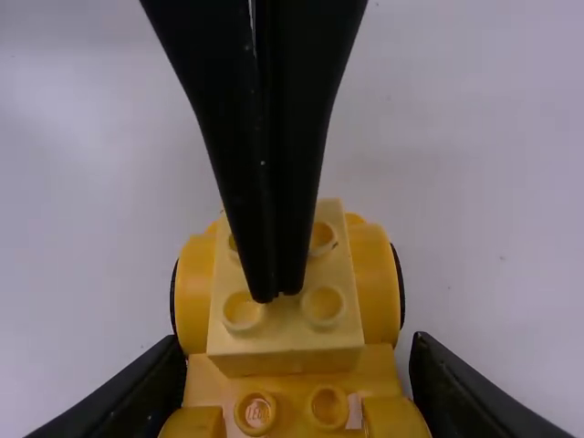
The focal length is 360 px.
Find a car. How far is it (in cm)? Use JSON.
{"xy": [379, 288], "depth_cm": 8.4}
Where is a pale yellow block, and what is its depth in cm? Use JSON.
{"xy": [282, 362], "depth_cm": 7.3}
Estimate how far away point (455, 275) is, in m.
0.119
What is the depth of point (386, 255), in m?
0.088
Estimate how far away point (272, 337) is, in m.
0.069
